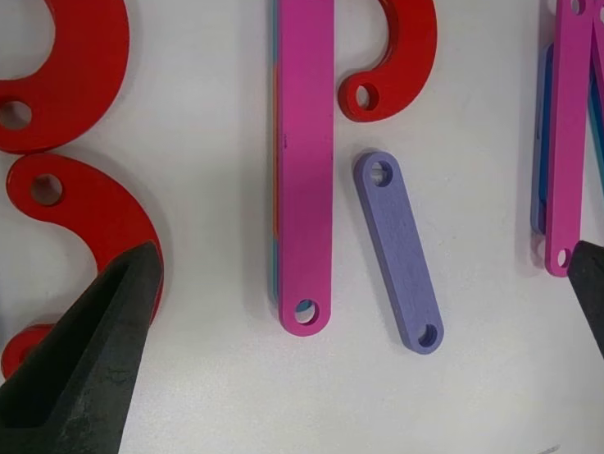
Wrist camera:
If the arm swaps the places of the purple plastic bar @ (378, 172) and the long pink bar @ (571, 72), which way does the purple plastic bar @ (378, 172) travel in the image, right or left?
Answer:
right
Which way do you tap the purple plastic bar @ (378, 172), left or right in this view, to open the gap between it and the long pink bar @ (571, 72)?
Answer:
left
